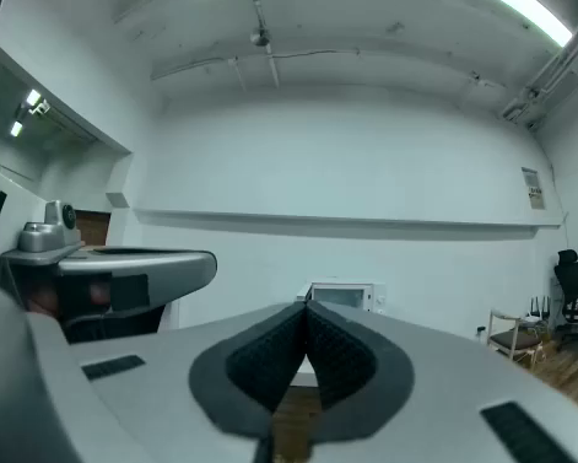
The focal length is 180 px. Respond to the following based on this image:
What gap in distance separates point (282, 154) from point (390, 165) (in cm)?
95.4

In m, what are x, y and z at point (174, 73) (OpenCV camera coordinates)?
(-1.339, -1.729, 1.503)

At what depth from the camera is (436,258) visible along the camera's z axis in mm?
1324

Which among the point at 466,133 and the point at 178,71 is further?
the point at 178,71

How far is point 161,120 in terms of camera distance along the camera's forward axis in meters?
1.891

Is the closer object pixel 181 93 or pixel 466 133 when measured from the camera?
pixel 466 133

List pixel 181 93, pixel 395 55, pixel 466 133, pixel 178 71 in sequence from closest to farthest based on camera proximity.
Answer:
1. pixel 395 55
2. pixel 466 133
3. pixel 178 71
4. pixel 181 93

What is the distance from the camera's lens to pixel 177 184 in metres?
1.674

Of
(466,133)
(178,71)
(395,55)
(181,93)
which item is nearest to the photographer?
(395,55)

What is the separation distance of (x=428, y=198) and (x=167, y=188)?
2442 millimetres

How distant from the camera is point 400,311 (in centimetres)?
132.2

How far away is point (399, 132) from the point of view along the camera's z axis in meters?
1.412

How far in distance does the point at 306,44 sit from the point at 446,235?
7.123 feet

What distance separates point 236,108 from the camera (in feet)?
5.640

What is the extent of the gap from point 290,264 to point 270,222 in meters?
0.396

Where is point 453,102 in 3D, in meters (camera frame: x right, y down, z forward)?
(1.879, -1.468, 1.354)

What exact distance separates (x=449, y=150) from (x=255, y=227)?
200.2 centimetres

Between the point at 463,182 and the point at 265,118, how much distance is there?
200.6cm

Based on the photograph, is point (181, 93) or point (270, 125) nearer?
point (270, 125)

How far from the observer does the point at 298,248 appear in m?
1.540

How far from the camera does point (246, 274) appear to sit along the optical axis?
5.188 feet

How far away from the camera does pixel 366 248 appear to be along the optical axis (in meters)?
1.447

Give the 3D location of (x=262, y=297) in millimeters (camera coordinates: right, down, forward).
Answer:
(-231, 558, 1532)
